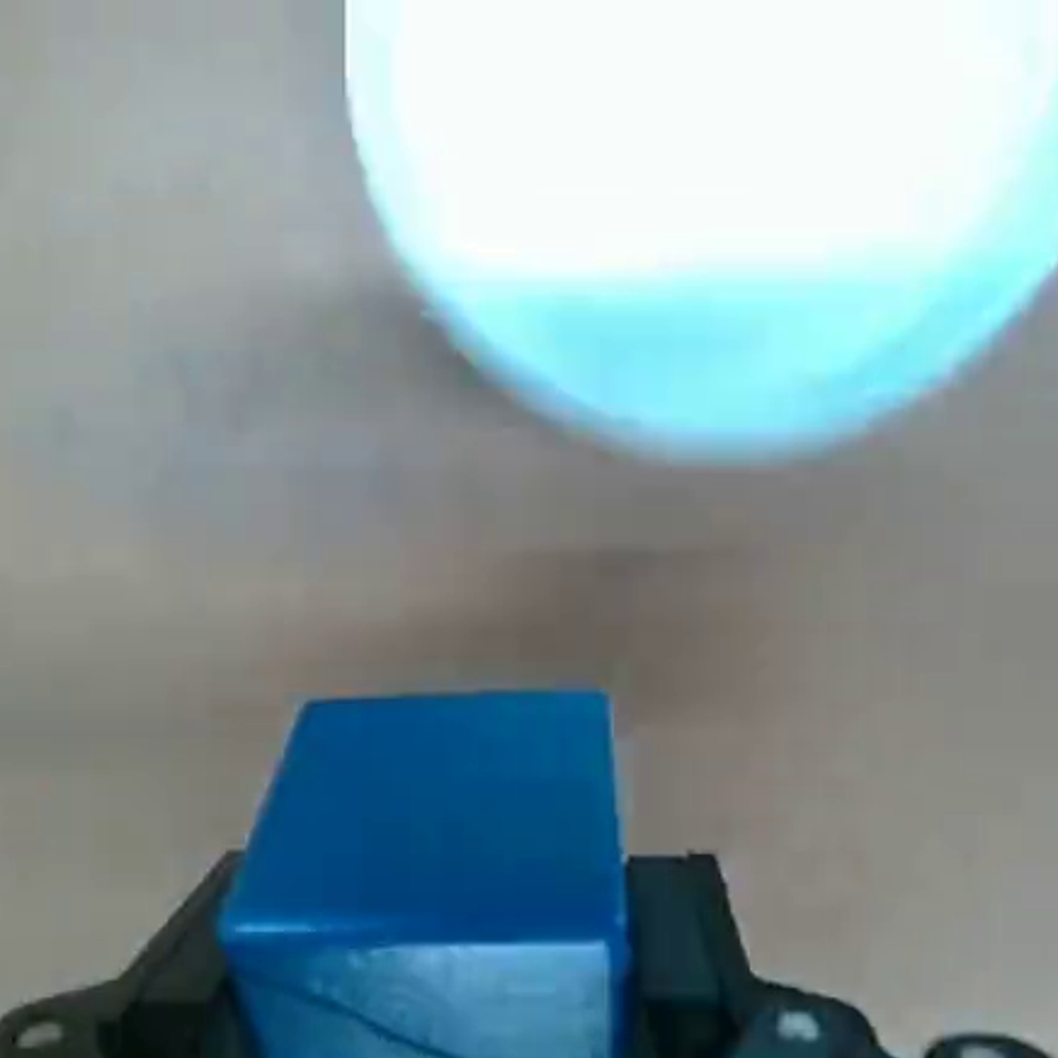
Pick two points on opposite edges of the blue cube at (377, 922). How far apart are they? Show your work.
Actual size ≈ 4.7 cm
Edge pixels: (222, 922), (624, 922)
Size in pixels = 624 - 222 = 402 px
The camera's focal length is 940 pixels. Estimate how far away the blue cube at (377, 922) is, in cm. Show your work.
Depth = focal length · actual size / size in pixels = 940 · 4.7 / 402 = 11.0 cm
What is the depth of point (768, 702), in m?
0.30
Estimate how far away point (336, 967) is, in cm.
11.0
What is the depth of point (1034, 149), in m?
0.24
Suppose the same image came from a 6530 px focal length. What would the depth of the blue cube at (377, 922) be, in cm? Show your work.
Depth = focal length · actual size / size in pixels = 6530 · 4.7 / 402 = 76.3 cm
